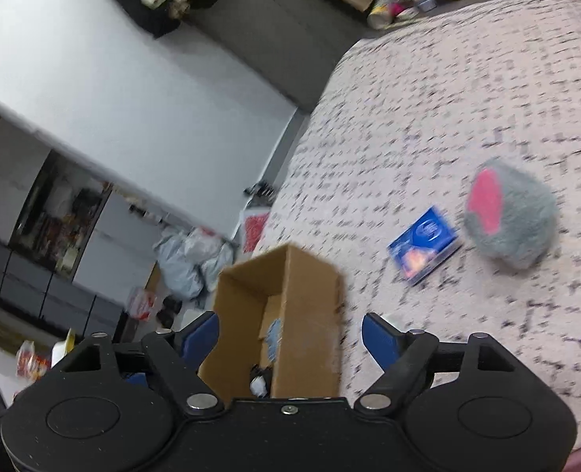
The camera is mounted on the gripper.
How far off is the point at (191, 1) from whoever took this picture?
0.942 meters
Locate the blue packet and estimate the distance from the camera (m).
(423, 245), 0.278 meters
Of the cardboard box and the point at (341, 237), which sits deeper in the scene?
the point at (341, 237)
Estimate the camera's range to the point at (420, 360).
0.072 meters
